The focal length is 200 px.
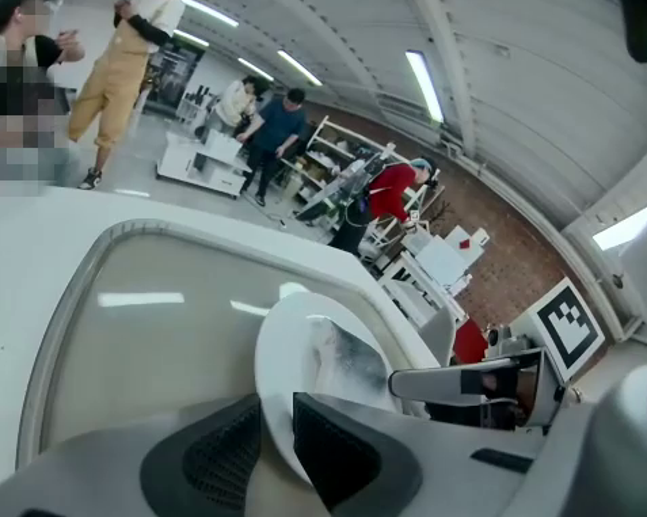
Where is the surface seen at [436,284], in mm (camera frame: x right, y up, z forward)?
(838, -169, 1479)

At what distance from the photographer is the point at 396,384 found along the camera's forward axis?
0.17 m

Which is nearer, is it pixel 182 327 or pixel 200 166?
pixel 182 327

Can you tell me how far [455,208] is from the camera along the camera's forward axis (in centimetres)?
337.0

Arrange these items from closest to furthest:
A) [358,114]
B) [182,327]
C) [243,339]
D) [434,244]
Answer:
[182,327] → [243,339] → [434,244] → [358,114]

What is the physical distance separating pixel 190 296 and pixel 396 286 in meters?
1.57

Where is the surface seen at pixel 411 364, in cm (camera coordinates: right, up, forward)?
(13.5, -14.9, 27.3)

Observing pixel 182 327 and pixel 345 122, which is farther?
pixel 345 122

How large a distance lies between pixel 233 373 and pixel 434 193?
13.757ft

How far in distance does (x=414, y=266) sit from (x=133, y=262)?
5.063ft

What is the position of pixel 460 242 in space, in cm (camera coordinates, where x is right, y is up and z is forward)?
(199.2, 27.9, 286.1)

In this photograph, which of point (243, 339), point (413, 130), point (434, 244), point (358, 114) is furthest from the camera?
point (358, 114)

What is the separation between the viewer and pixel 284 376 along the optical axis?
0.389 feet

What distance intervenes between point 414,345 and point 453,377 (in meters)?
0.22

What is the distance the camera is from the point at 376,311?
337 mm

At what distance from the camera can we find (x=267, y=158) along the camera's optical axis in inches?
100.79

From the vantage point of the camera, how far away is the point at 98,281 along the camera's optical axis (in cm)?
7.9

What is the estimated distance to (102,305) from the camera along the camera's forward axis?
7.3cm

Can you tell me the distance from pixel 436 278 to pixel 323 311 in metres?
1.57

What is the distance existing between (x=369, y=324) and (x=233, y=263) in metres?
0.20

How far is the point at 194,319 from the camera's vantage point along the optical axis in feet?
0.37

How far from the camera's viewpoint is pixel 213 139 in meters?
1.93

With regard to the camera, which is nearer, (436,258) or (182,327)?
(182,327)
